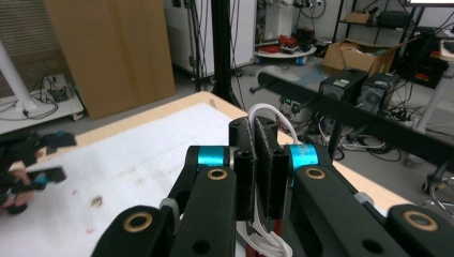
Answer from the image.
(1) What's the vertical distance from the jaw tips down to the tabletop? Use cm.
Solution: The tips are 24.5 cm up.
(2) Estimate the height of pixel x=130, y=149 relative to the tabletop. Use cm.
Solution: It's 0.0 cm up.
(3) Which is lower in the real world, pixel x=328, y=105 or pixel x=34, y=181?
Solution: It's pixel x=34, y=181.
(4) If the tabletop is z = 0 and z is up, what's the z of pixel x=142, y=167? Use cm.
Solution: Its height is 0.0 cm.
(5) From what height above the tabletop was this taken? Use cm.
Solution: The camera is at 31.1 cm.
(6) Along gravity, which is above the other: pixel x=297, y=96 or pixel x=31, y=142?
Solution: It's pixel x=297, y=96.
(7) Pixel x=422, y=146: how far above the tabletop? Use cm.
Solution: Its height is 18.4 cm.
